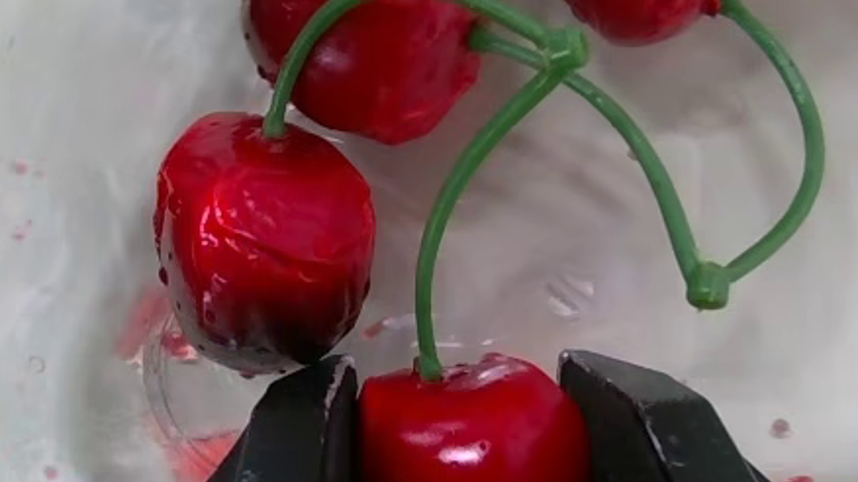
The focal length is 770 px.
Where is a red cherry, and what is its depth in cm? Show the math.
Pixel: (263, 224)
Edges: (263, 136), (263, 371)
Apparent size = 371 - 136 = 235 px
Physical size ≈ 2.8 cm
Depth = focal length × physical size / apparent size = 770 × 2.8 / 235 = 9.2 cm
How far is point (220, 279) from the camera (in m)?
0.086
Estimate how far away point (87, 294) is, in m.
0.131
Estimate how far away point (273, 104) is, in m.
0.091
